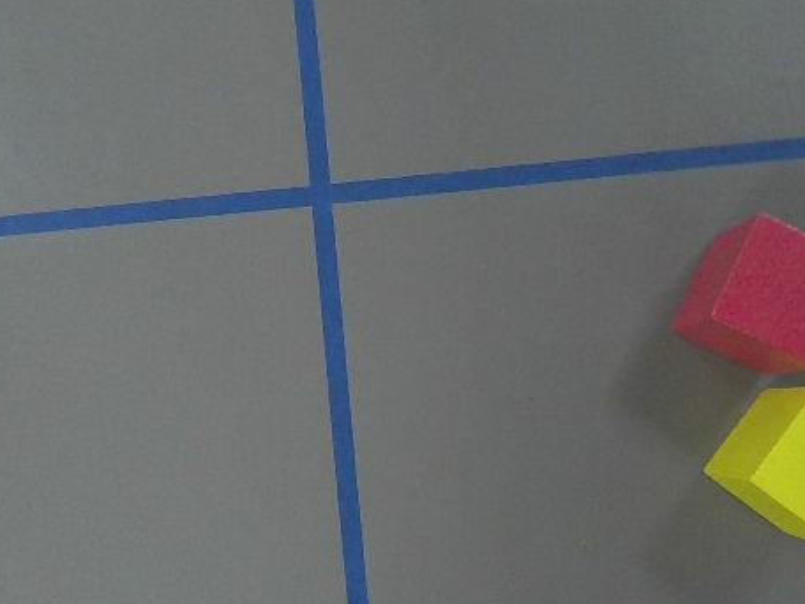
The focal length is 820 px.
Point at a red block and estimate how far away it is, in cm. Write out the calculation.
Pixel: (772, 290)
Edge pixels: (740, 360), (799, 230)
Size in the image = √((799 − 740)² + (360 − 230)²) = 143 px
True size ≈ 6.1 cm
Distance from the camera = focal length × true size ÷ size in the image = 820 × 6.1 ÷ 143 = 35.0 cm
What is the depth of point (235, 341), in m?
0.397
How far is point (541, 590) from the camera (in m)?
0.388
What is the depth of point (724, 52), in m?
0.395
